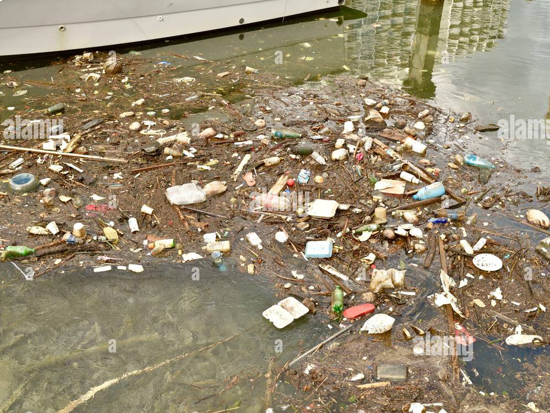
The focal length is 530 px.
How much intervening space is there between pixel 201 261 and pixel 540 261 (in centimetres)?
291

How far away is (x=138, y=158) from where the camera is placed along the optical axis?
5.87 metres

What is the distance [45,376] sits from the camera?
3610 mm

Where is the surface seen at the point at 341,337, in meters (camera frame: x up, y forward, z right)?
(-0.96, 3.88, 0.49)

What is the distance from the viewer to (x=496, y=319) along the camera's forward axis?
4.02 metres

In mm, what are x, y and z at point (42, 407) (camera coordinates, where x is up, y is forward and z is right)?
(-1294, 3399, -1497)

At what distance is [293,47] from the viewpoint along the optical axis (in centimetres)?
917

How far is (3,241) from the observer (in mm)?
4715

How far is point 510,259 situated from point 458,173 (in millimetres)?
1387

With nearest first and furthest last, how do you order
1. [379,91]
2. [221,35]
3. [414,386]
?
[414,386] → [379,91] → [221,35]

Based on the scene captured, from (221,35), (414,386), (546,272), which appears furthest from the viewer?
(221,35)

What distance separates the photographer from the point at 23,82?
7721 millimetres

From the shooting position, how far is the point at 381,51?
9.03 m

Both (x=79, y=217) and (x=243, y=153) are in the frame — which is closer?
(x=79, y=217)

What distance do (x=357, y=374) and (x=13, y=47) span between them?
7177mm

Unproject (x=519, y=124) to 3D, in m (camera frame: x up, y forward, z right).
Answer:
(1.03, 6.71, 3.06)

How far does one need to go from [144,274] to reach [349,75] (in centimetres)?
495

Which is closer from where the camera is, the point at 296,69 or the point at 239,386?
the point at 239,386

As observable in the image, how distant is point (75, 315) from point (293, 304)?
168 centimetres

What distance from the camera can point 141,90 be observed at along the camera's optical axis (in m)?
7.56

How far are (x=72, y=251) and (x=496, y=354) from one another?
3.53m

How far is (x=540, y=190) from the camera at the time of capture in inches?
213

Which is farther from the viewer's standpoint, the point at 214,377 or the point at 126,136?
the point at 126,136
